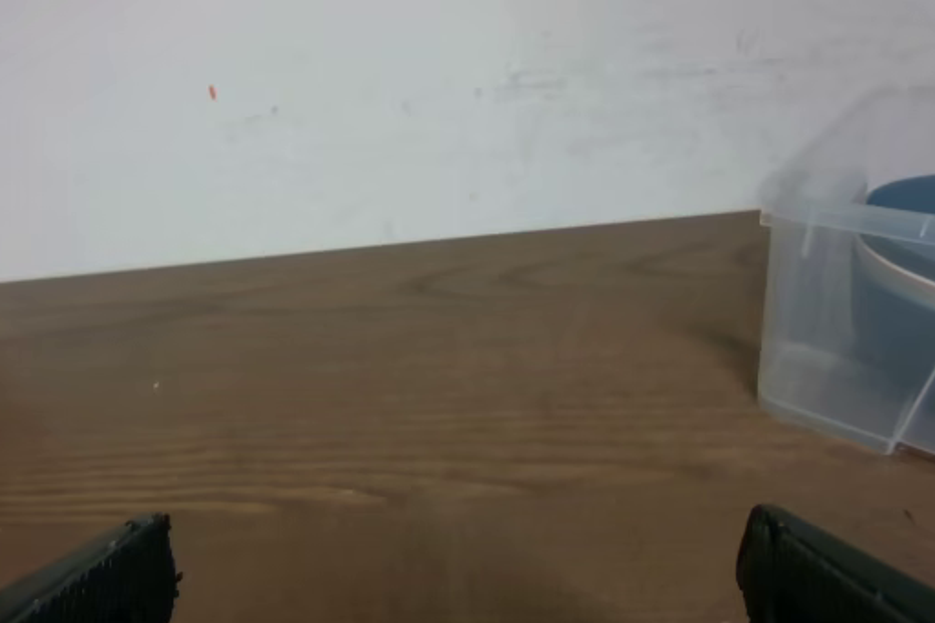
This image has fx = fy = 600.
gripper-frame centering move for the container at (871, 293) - right: 20.3 cm / down: 3.5 cm
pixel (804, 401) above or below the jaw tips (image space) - above
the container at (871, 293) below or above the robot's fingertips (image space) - above
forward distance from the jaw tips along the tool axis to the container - 18.8 cm
